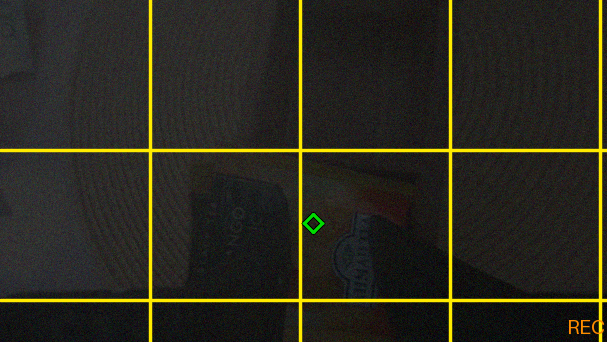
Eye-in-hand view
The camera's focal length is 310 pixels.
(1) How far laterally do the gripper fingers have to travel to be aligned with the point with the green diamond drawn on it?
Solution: Left: 0.3 inches.
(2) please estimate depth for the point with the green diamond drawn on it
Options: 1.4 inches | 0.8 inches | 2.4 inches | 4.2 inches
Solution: 4.2 inches
